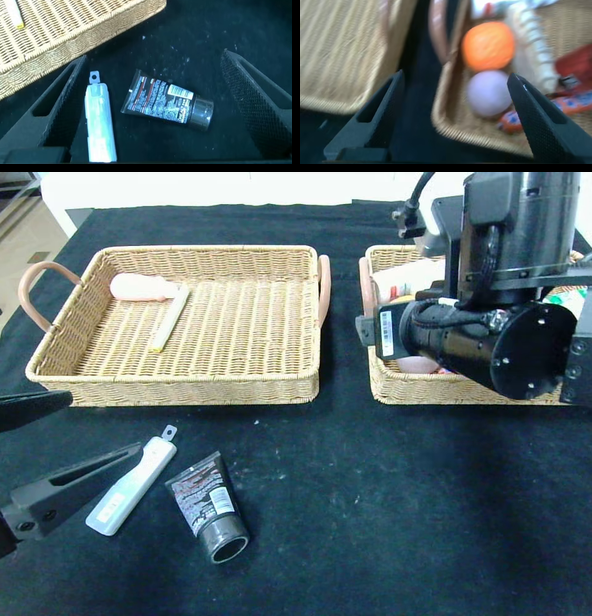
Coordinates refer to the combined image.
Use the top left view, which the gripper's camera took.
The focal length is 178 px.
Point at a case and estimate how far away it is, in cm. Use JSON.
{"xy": [100, 126], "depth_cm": 25.7}
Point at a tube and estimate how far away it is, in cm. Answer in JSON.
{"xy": [164, 103], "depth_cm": 25.9}
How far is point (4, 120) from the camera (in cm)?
26.0
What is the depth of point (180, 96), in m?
0.256
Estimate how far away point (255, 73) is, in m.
0.092
